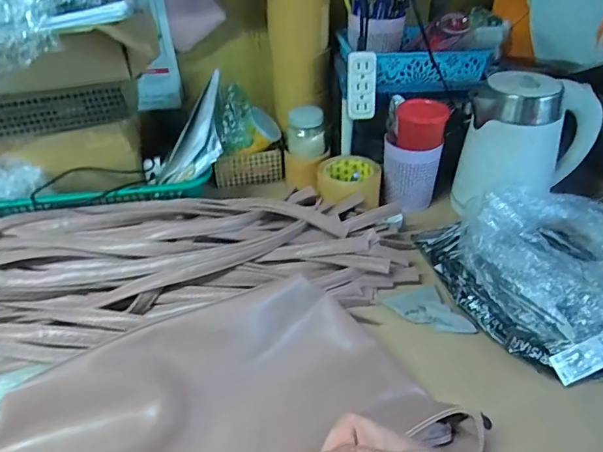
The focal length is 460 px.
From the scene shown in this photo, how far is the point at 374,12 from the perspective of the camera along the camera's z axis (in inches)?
29.58

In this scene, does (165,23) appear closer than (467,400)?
No

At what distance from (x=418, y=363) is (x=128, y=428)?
0.330 meters

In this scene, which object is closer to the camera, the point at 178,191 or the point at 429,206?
the point at 178,191

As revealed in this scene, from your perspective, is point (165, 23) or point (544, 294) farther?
point (165, 23)

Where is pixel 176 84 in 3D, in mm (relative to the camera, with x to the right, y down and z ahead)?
(-222, -252, 838)

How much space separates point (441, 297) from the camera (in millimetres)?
597

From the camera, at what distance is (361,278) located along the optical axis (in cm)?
61.7

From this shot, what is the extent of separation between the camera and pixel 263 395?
0.446 metres

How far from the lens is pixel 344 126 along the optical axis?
2.539 ft

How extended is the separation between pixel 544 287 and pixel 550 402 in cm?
12.9

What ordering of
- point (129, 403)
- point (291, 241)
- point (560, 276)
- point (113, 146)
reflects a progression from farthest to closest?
point (113, 146) → point (291, 241) → point (560, 276) → point (129, 403)

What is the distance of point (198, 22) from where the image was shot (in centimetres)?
78.5

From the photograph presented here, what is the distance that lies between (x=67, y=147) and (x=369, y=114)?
18.28 inches

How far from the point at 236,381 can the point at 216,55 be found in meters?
0.598

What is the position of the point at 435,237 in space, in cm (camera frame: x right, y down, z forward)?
(19.3, 1.6, 66.1)

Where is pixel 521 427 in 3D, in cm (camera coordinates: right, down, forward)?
(24.7, 22.7, 50.9)

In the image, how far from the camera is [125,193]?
2.288 ft

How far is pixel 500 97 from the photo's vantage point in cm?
65.8

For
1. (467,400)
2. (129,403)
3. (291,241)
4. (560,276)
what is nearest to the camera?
(129,403)

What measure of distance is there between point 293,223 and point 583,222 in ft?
1.322

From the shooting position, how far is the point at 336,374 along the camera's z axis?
47.6 cm

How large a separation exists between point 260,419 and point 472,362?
262 mm
